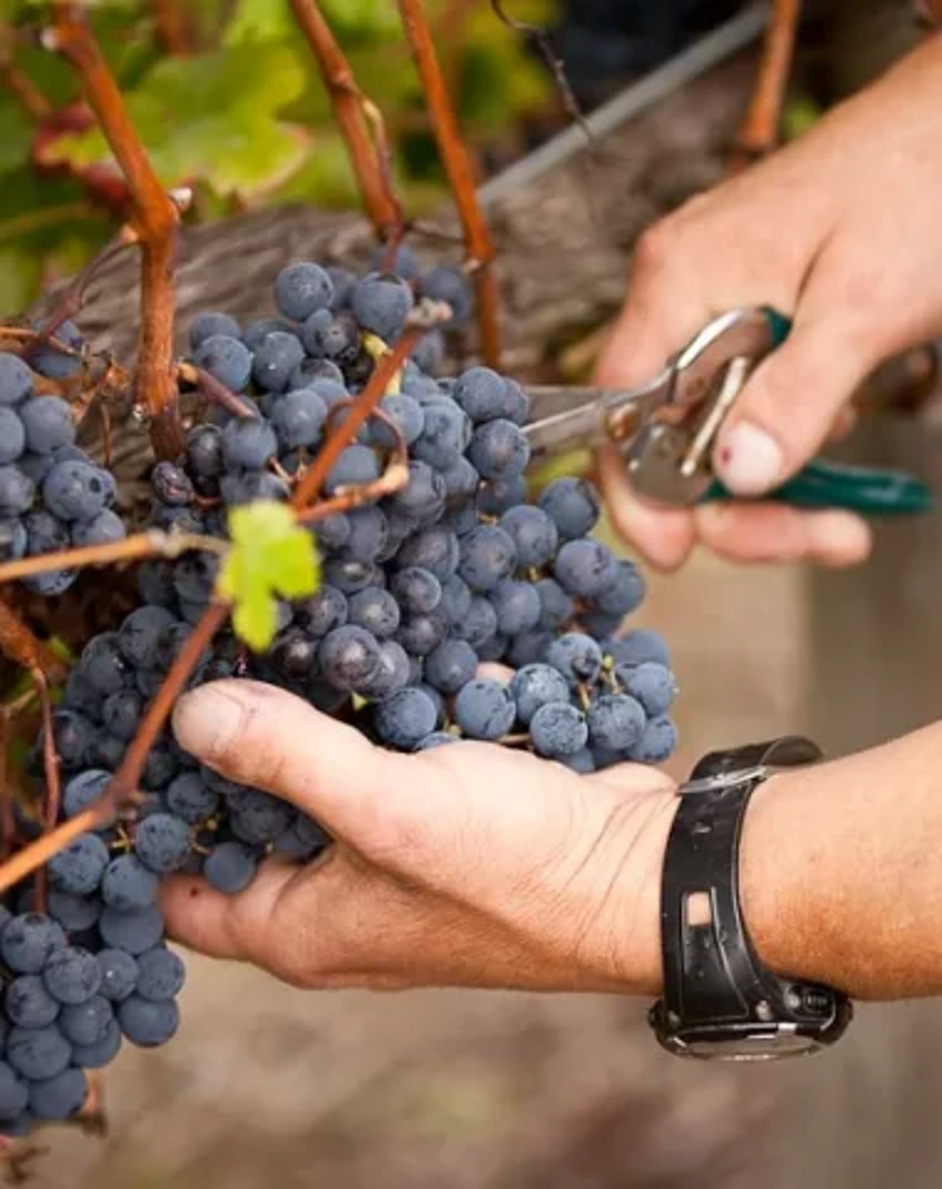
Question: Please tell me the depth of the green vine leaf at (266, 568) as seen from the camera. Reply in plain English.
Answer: Roughly 629 mm.

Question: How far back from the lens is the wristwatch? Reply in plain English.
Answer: The camera is 813 mm from the wristwatch.

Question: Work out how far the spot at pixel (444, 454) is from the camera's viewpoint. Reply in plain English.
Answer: Roughly 746 mm from the viewpoint.

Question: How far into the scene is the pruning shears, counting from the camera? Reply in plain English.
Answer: 986 mm from the camera.

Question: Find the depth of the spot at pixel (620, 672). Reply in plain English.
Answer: That's 819 mm.

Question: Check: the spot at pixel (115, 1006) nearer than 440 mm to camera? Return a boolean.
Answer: False

